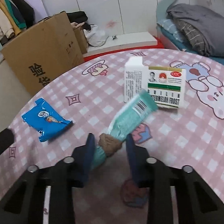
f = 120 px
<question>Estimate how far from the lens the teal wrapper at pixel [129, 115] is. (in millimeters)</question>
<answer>about 133 mm</answer>
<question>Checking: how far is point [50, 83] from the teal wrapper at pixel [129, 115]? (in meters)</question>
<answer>about 0.186 m</answer>
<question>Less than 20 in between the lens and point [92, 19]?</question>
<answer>nope</answer>
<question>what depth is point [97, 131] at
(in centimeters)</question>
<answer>about 14.5 cm</answer>
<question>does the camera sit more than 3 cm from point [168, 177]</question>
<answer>yep</answer>
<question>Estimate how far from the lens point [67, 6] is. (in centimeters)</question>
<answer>about 82.4 cm</answer>
